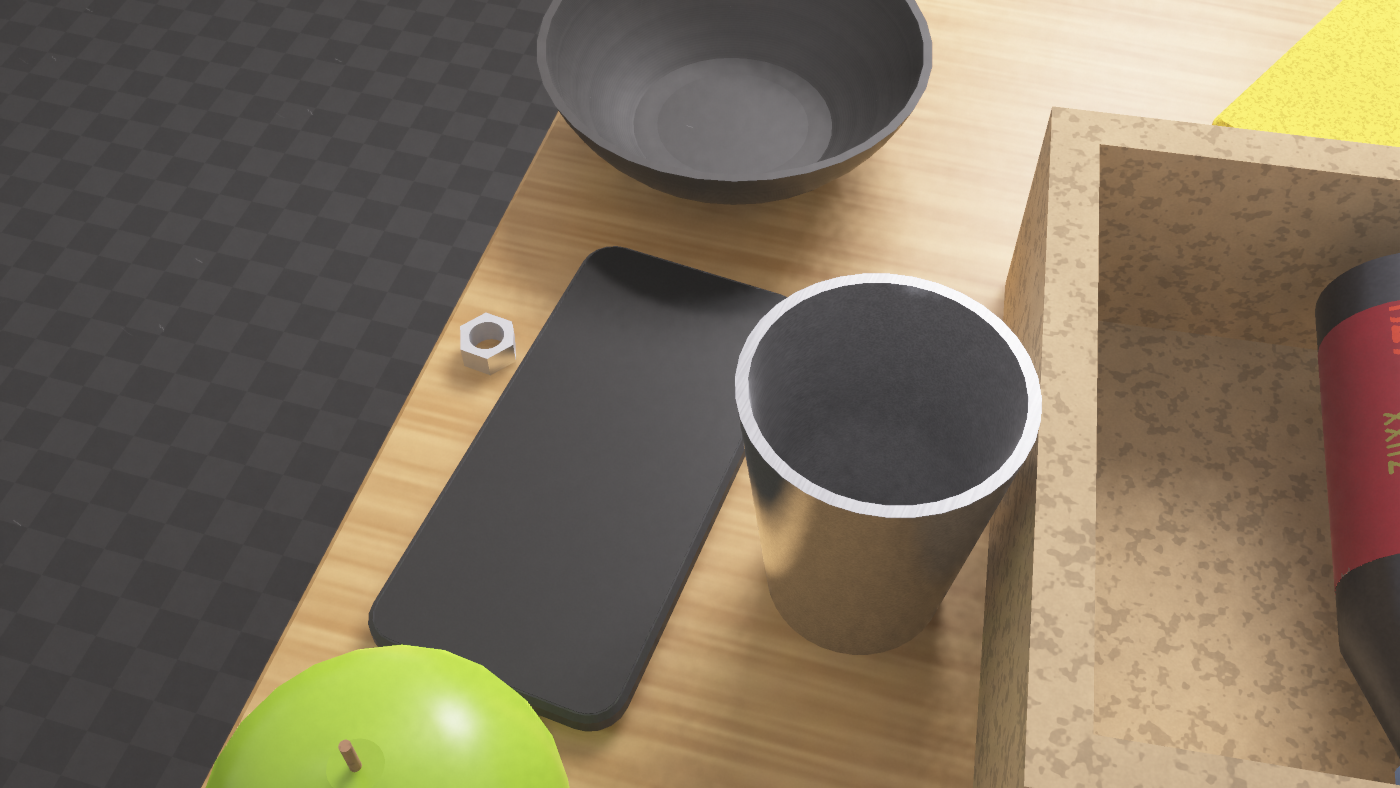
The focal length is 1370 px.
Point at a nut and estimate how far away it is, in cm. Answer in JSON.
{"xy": [481, 333], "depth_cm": 42.9}
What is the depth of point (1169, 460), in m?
0.401
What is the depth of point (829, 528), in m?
0.304
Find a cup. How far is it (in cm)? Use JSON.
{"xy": [881, 434], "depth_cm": 37.0}
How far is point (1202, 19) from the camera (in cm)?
52.7
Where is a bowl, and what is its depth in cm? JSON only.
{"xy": [735, 88], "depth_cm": 49.7}
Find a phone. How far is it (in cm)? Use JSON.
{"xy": [585, 490], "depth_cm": 38.9}
